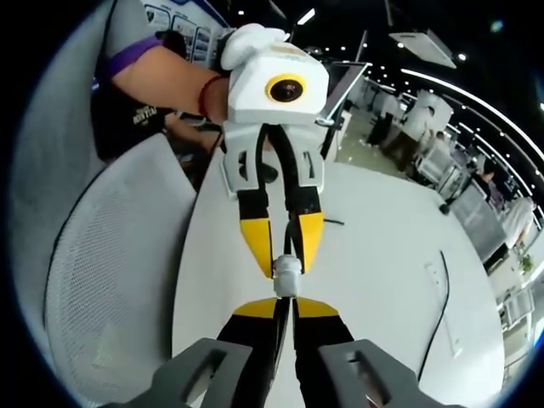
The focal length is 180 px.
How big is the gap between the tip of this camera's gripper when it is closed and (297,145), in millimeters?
122

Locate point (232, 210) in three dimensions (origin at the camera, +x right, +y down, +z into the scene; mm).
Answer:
(-98, -2, 368)

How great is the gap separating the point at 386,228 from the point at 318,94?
17.13 inches

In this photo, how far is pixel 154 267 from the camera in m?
0.229

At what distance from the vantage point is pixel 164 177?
283 millimetres

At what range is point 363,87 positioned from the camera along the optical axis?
13.418 feet

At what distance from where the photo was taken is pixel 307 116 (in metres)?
0.134

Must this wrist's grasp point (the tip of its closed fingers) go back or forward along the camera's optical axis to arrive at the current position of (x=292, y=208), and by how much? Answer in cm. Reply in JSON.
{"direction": "forward", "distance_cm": 1.9}

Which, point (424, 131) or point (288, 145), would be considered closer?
point (288, 145)

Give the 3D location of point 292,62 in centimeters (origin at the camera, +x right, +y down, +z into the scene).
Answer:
(0.8, -9.4, 8.5)

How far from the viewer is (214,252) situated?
0.292 meters

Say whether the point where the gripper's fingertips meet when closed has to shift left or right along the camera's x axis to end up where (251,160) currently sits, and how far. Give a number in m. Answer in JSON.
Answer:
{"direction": "left", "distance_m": 0.027}

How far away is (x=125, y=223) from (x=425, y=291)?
0.621m

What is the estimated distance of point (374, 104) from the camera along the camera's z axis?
409.8 cm

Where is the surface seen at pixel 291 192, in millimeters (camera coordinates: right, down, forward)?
(9, -15, 145)

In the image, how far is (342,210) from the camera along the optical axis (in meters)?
0.443

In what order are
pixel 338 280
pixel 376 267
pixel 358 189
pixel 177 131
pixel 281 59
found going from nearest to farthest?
pixel 281 59 → pixel 338 280 → pixel 376 267 → pixel 358 189 → pixel 177 131

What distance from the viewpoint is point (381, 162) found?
3022 mm

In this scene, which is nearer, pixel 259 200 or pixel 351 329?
pixel 259 200

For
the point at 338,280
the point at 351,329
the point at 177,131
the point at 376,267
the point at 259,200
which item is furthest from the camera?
the point at 177,131

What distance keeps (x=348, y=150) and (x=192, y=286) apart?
329.2cm

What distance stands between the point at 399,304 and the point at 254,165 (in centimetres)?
37.4

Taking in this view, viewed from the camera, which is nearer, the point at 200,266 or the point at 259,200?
the point at 259,200

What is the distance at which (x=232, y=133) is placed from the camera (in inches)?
5.51

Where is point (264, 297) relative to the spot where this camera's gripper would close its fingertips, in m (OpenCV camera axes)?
(-0.027, 0.070, 0.130)

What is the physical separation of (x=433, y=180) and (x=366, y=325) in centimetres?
304.9

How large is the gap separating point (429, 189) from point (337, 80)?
31.01 inches
